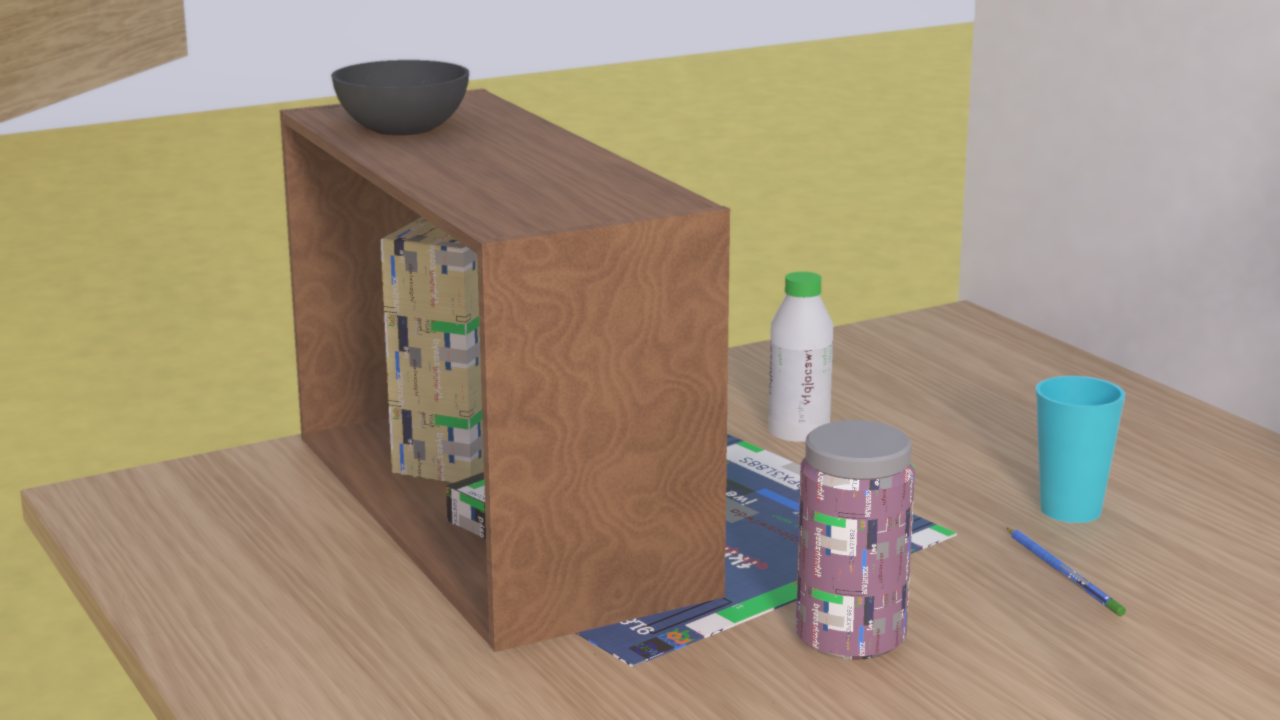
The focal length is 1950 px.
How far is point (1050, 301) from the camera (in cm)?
185.8
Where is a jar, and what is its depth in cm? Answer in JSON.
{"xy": [854, 539], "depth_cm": 123.5}
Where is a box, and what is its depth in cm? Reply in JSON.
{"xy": [432, 353], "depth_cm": 148.4}
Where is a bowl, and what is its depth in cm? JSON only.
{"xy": [401, 102], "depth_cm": 141.2}
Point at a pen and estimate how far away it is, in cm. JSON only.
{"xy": [1068, 572], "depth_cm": 137.6}
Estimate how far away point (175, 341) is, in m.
3.863
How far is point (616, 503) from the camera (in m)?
1.286
